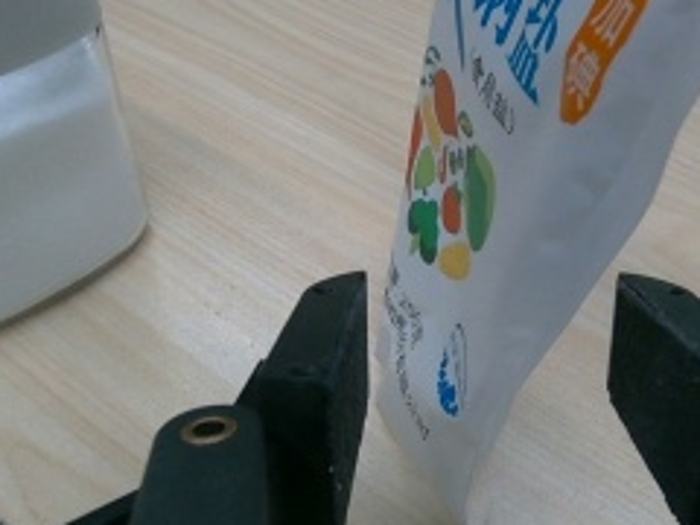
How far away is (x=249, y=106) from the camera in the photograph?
0.259 m

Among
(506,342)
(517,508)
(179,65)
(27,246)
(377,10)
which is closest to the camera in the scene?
(506,342)

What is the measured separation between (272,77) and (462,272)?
0.204m

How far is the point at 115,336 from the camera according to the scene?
0.589ft

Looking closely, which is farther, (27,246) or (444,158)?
(27,246)

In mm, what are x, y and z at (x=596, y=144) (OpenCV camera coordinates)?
(28, -13, 69)

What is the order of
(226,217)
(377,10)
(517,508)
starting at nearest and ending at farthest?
(517,508) < (226,217) < (377,10)

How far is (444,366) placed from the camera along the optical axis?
0.117 m

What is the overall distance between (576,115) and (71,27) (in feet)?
0.395

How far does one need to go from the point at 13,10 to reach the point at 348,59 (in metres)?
0.172

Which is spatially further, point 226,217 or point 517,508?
point 226,217

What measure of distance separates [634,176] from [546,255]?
0.50 inches

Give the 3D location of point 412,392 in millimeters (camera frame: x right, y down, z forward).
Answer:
(15, 30, 143)

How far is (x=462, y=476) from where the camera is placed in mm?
121

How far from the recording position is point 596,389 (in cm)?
17.2

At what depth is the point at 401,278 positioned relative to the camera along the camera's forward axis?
0.135m

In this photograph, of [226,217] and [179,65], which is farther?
[179,65]

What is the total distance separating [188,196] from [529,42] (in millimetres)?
157

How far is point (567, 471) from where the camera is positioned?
15.5 cm

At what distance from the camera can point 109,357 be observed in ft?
0.573

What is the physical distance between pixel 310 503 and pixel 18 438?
112mm

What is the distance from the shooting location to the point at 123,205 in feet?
0.619

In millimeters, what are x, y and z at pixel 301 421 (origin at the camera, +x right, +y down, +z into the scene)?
(-5, 18, 71)
